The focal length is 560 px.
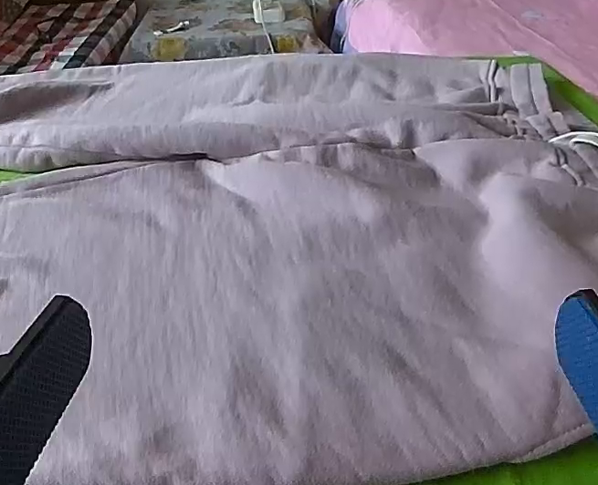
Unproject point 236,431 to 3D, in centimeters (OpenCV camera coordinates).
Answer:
(-2.6, 8.1, 23.0)

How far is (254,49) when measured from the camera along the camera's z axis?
4.291ft

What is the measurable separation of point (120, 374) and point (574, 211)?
0.273m

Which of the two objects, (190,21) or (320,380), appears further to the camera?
(190,21)

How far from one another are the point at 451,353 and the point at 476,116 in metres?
0.227

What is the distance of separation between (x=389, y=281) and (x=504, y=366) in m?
0.083

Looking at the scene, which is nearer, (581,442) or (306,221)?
(581,442)

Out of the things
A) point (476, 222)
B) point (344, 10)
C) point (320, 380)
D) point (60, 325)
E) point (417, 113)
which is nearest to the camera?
point (60, 325)

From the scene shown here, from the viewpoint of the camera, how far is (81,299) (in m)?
0.297

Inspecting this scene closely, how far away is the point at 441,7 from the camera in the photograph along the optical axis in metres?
1.131

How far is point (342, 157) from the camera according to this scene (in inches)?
15.11

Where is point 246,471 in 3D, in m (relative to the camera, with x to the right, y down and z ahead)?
(-0.021, 0.092, 0.213)

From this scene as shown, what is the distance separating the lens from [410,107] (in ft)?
1.377

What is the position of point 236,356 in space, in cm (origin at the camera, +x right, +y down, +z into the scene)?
(-2.9, 5.5, 26.6)

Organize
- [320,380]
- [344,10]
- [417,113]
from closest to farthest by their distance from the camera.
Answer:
1. [320,380]
2. [417,113]
3. [344,10]

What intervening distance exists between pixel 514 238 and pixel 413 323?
0.271ft

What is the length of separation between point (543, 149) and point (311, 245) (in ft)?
0.602

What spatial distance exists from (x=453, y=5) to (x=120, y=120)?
36.74 inches

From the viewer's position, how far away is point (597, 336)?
0.094 metres

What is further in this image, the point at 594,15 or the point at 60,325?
the point at 594,15

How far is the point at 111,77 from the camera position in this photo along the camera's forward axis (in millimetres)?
565

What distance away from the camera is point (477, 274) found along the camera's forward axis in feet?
0.991

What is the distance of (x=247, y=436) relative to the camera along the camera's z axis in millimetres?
227
